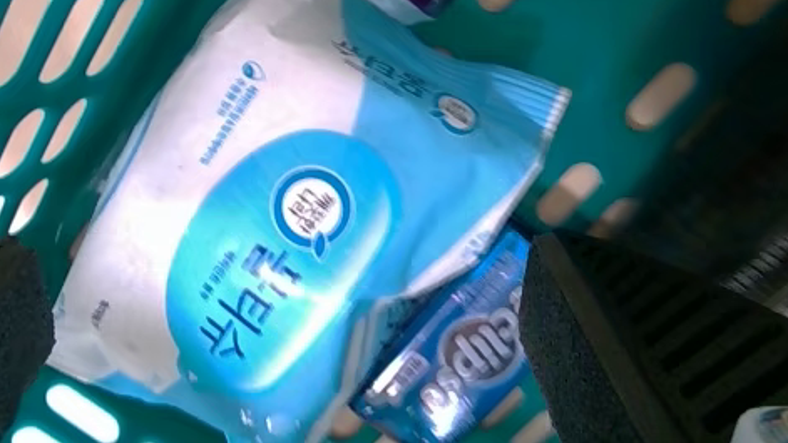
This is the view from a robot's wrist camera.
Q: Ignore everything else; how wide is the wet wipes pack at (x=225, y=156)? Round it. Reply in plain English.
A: Something like 8 cm.
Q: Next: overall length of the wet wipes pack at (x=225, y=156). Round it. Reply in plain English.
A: around 12 cm
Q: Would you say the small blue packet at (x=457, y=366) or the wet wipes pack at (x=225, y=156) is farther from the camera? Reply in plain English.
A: It would be the small blue packet.
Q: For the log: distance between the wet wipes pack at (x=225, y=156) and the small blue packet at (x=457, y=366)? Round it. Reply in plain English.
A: approx 9 cm
